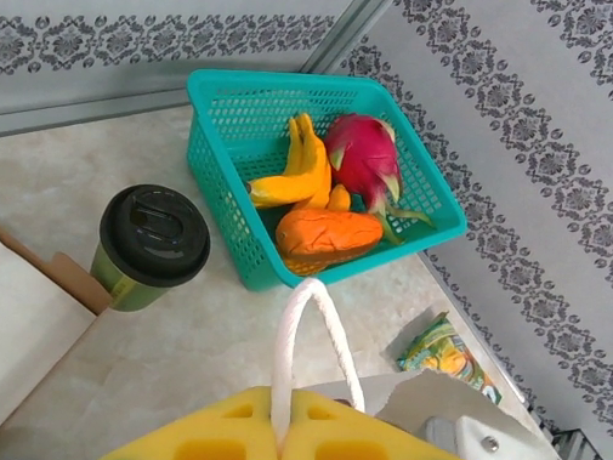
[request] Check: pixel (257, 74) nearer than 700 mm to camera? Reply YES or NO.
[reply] YES
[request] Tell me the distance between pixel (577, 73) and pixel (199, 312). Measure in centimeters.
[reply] 54.9
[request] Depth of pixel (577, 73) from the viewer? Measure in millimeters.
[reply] 622
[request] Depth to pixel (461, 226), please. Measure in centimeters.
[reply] 65.4
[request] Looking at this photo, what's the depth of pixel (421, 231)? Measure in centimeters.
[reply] 66.8
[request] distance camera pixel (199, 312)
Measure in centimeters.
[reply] 48.6
